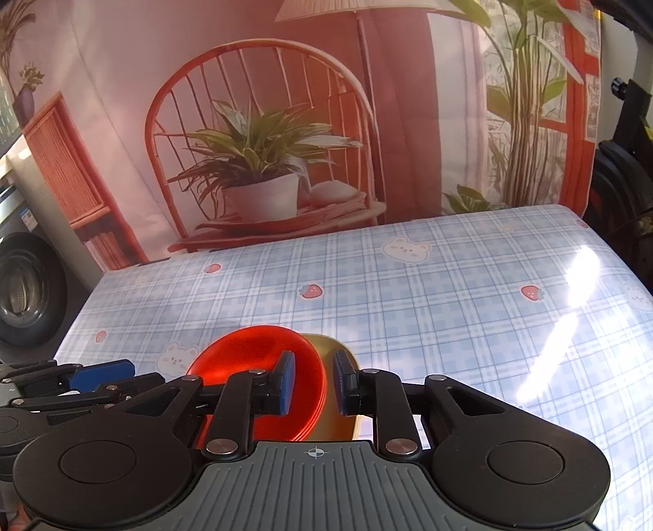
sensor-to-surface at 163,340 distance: 37.0 cm
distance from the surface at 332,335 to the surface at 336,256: 13.4 cm
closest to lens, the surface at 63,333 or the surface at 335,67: the surface at 335,67
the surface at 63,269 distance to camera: 104.6 cm
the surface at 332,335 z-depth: 32.2 cm
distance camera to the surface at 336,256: 41.8 cm
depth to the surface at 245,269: 44.1 cm
